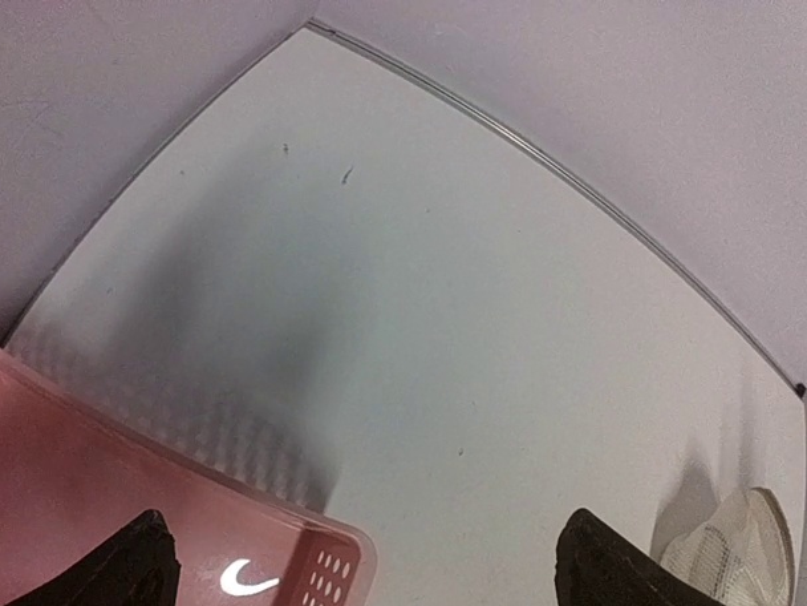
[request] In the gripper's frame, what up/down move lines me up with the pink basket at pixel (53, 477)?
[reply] Down: 11.1 centimeters
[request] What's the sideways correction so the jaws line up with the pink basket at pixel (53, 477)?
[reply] Left: 20.7 centimeters
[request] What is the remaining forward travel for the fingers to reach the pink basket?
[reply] 10.3 centimeters
